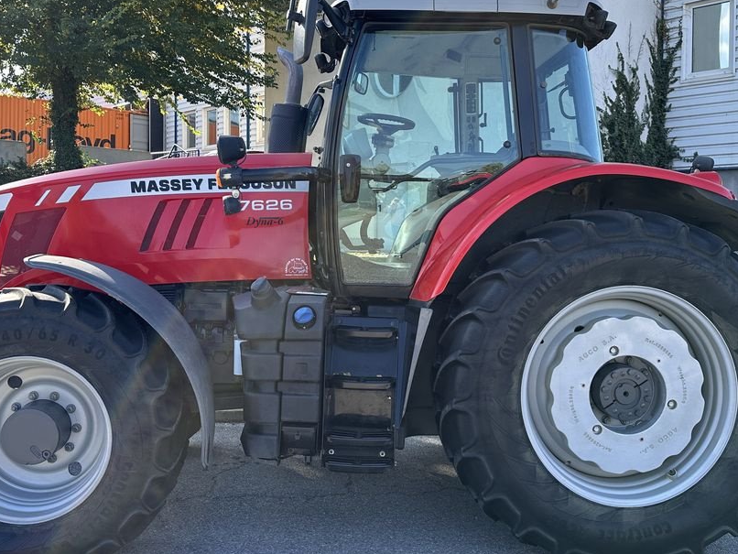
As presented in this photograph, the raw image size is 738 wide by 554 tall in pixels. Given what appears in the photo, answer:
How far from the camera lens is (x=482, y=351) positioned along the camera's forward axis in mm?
2782

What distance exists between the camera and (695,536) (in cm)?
285

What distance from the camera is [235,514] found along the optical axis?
338 centimetres

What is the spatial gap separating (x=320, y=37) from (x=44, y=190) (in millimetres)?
1446

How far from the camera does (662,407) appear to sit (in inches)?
116

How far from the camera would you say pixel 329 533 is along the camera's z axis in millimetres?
3197

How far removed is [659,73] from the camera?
11.1m

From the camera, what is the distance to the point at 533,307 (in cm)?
281

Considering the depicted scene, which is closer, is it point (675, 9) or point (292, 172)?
point (292, 172)

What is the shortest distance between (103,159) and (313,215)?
2357cm

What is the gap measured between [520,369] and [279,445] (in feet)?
3.21

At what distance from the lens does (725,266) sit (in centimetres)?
290

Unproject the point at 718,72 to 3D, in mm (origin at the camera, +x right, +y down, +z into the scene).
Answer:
(5095, -2981, 10723)

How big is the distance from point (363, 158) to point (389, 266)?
473mm

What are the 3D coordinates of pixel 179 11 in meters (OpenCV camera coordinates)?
(-3.35, -4.70, 12.97)

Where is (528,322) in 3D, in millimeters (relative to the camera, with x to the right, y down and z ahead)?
(602, 171, 2813)

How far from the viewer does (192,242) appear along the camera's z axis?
329 cm

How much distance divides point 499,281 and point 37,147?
25838 millimetres

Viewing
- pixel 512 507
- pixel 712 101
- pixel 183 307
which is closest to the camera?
pixel 512 507

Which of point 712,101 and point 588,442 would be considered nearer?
point 588,442

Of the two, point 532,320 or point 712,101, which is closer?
point 532,320

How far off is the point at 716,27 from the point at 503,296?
9.90 meters

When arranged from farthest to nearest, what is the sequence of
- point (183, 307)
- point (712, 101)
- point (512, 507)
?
point (712, 101), point (183, 307), point (512, 507)
